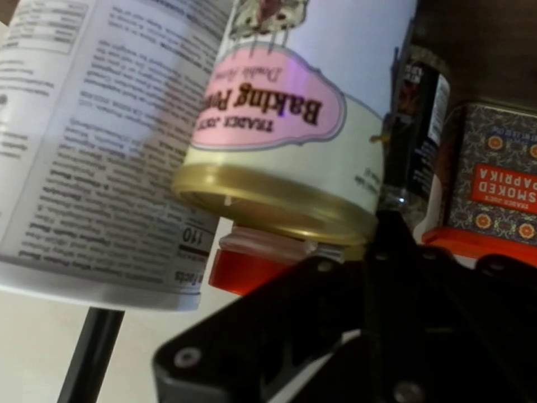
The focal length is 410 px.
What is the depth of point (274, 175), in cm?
11.0
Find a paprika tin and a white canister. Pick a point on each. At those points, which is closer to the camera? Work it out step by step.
Paprika tin: at (506, 193), depth ≈ 21.8 cm
White canister: at (282, 169), depth ≈ 11.0 cm
Comparison: 11.0 < 21.8
Closer: white canister
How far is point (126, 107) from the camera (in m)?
0.134
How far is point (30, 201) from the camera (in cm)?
12.2
